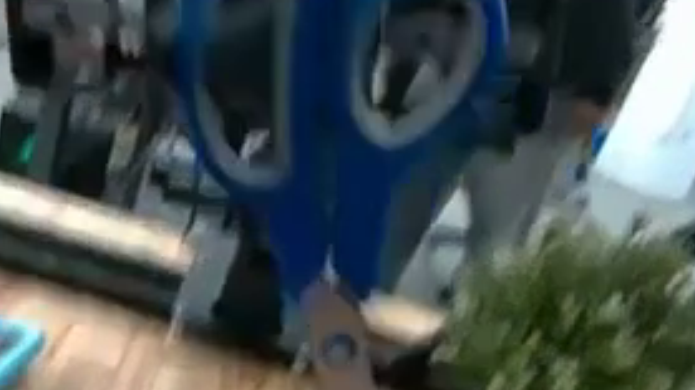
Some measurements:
- Depth of pixel (132,139) from the viewer? Answer in a sentence.
- From where the picture was taken, pixel (132,139) is about 2717 mm away.
- I'm checking: pixel (28,333) further than 1000 mm from the camera? True or false?
- false
- how far is pixel (600,358) from pixel (139,235) in real life
Tell me briefly.
- Going straight from pixel (139,235) to pixel (600,358) covers 470 mm.
- Depth reading at pixel (139,235)? Answer in a sentence.
- The distance between the camera and pixel (139,235) comes out to 795 mm.
- Give me the depth of pixel (600,358). Answer in a sentence.
- Seen from the camera, pixel (600,358) lies at a depth of 496 mm.
- Depth estimate for pixel (527,94), please. Answer in a sentence.
- The distance between the camera and pixel (527,94) comes out to 263 mm.
